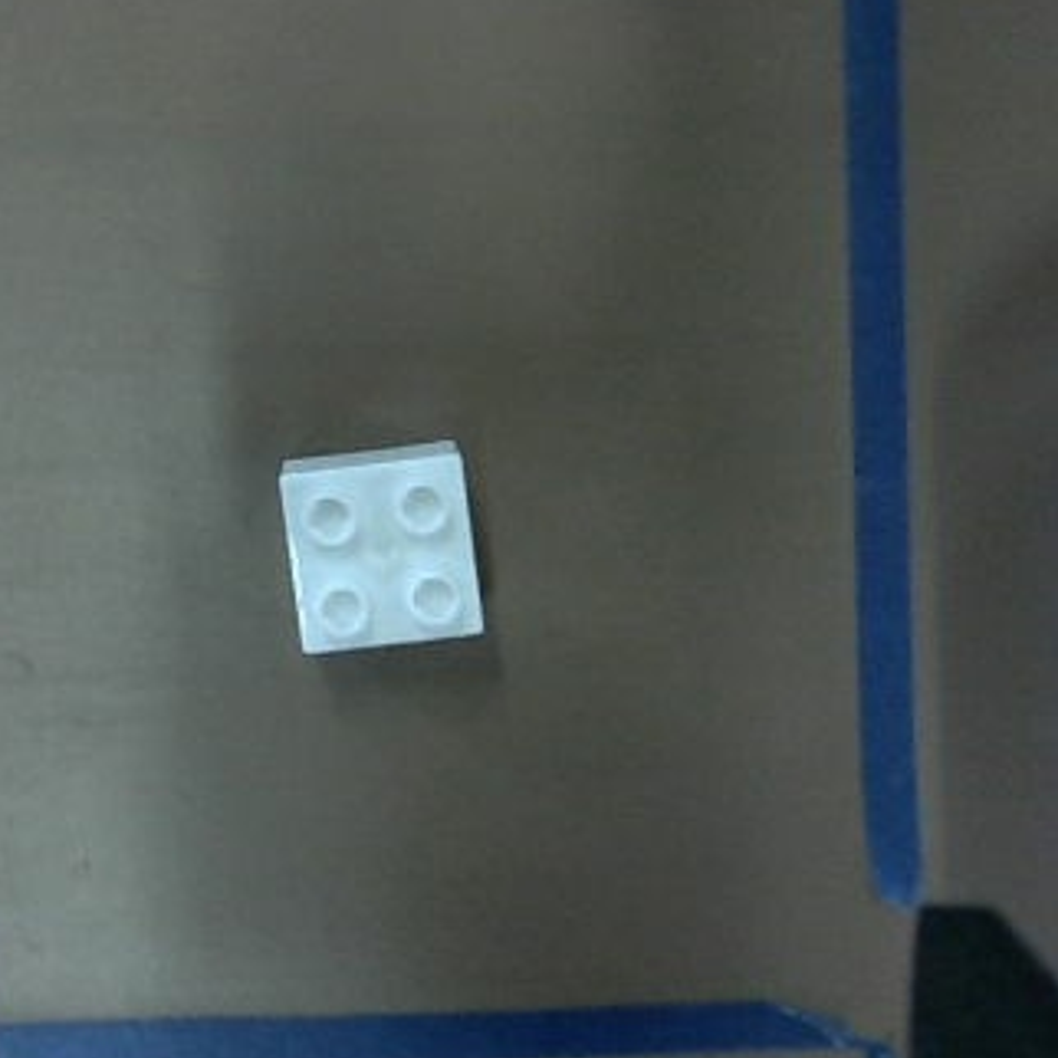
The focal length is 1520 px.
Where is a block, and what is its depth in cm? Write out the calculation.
Position in the image: (376, 520)
Opposite edges: (369, 451), (393, 646)
Size in pixels = √((393 - 369)² + (646 - 451)²) = 196 px
Physical size ≈ 3.4 cm
Distance = focal length × physical size / size in pixels = 1520 × 3.4 / 196 = 26.4 cm
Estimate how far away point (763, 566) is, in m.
0.282
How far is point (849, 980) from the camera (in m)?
0.288
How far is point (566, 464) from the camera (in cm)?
28.2
